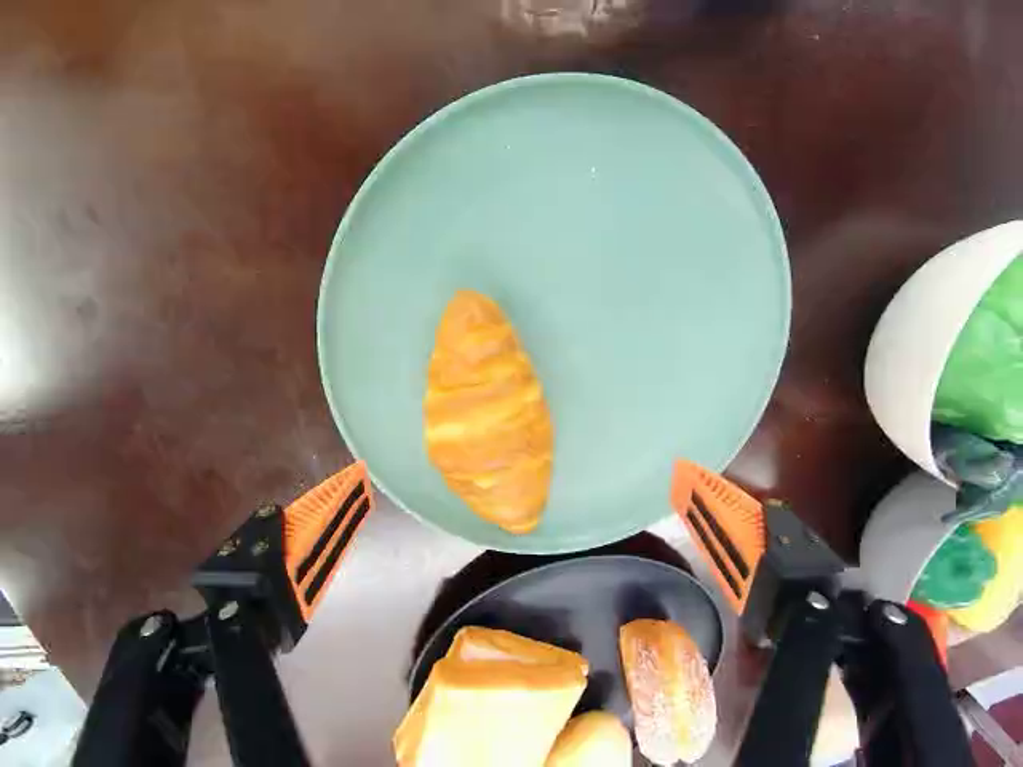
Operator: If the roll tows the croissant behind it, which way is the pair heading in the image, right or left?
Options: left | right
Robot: right
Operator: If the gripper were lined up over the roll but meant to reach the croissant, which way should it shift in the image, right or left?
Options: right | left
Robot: left
